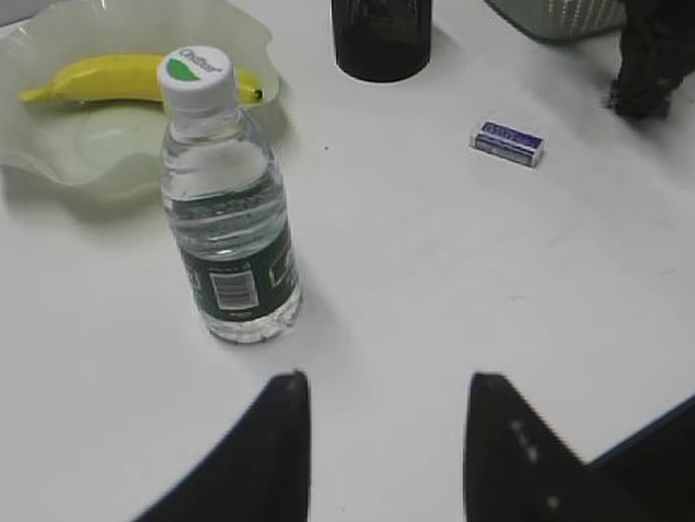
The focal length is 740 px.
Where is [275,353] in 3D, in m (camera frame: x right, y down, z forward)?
(-0.040, 0.051, 0.417)

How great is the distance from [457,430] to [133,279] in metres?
0.214

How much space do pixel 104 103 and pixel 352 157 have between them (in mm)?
199

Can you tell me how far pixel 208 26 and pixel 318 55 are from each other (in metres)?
0.091

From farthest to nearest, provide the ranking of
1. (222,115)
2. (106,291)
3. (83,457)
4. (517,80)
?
(517,80) > (106,291) > (83,457) > (222,115)

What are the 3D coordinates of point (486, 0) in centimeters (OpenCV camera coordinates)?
(12.1, -22.8, 63.7)

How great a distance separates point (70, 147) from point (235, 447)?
1.609ft

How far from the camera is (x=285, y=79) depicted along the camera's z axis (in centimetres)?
57.8

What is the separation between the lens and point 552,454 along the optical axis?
9.1 cm

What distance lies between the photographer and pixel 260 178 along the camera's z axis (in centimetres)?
33.6

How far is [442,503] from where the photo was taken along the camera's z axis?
35.9 centimetres

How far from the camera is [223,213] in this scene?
337mm

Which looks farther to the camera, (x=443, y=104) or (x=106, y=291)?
(x=443, y=104)

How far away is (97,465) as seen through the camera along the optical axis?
1.252 ft

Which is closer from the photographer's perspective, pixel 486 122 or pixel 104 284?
pixel 104 284

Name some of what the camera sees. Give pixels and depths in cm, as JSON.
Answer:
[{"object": "loose eraser", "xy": [508, 141], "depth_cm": 50.2}]

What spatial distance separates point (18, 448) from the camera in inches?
15.36

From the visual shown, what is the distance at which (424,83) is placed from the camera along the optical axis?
1.861ft
